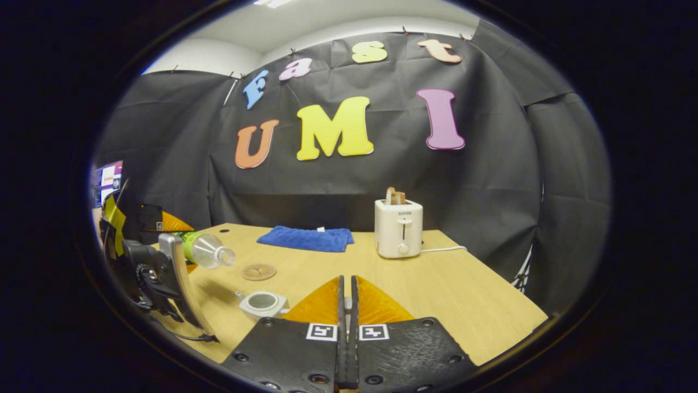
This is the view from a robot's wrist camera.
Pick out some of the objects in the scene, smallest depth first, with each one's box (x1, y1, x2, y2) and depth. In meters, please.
1. white cup: [239, 291, 290, 320], 0.183 m
2. round wooden coaster: [242, 264, 276, 281], 0.349 m
3. white toaster: [375, 199, 423, 258], 0.435 m
4. purple letter: [417, 89, 465, 150], 0.534 m
5. blue towel: [257, 226, 354, 252], 0.605 m
6. yellow letter: [297, 97, 374, 160], 0.678 m
7. orange letter: [235, 120, 279, 169], 0.836 m
8. blue letter: [243, 70, 269, 110], 0.846 m

